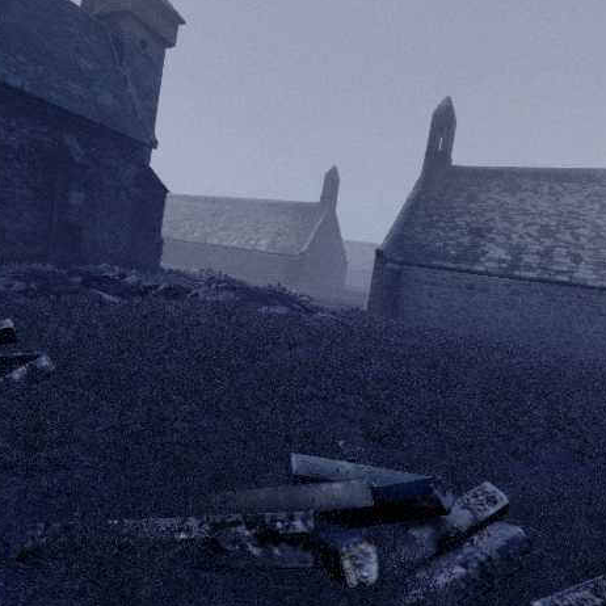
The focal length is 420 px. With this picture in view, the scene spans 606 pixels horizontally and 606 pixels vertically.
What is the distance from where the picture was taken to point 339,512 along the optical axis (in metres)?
2.56

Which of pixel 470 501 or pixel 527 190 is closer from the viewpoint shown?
pixel 470 501

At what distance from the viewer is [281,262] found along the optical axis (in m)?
41.2

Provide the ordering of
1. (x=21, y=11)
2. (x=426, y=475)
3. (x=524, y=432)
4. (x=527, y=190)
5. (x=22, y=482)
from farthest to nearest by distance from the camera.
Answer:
(x=527, y=190) → (x=21, y=11) → (x=524, y=432) → (x=426, y=475) → (x=22, y=482)

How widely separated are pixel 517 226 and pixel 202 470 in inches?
851

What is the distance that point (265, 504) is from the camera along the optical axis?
2668 millimetres

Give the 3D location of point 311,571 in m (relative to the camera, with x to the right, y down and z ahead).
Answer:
(0.03, 1.42, 2.32)

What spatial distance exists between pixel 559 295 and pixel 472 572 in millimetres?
18591

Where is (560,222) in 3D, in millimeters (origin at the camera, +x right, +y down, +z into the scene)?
(11760, -3797, 20742)

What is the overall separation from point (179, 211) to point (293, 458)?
51.8 m

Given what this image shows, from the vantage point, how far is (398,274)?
67.3 ft

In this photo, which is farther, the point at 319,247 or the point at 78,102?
the point at 319,247

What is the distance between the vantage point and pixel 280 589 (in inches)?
85.7

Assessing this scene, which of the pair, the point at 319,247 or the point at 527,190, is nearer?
the point at 527,190

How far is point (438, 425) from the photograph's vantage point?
5.50 metres

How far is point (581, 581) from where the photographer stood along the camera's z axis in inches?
110

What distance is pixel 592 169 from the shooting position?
76.5 feet

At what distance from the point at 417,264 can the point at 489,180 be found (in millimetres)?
7964

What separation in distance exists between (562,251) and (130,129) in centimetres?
2048

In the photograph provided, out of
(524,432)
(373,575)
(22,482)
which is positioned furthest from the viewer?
(524,432)

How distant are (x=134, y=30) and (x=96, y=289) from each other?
1744 cm

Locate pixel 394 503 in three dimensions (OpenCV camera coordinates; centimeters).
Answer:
(56, 127, 282)

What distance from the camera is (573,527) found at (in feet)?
10.6
